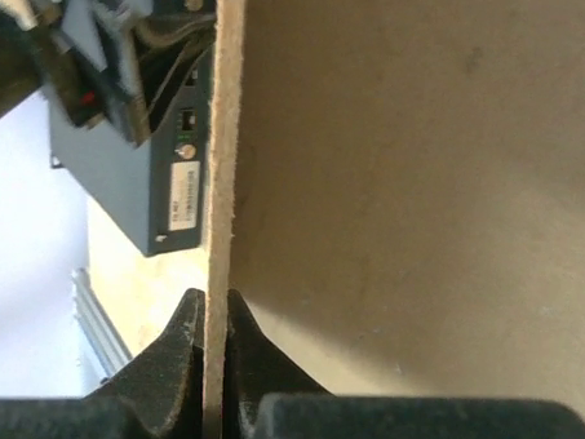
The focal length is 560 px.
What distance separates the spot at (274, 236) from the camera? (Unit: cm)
Approximately 33 centimetres.

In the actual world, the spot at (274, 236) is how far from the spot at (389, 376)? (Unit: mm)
Approximately 106 millimetres.

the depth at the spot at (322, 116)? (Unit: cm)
Approximately 28 centimetres.

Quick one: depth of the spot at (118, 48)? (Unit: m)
Approximately 0.22 metres.

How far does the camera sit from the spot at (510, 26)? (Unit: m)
Approximately 0.20 metres.

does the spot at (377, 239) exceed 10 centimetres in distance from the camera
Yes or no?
Yes.

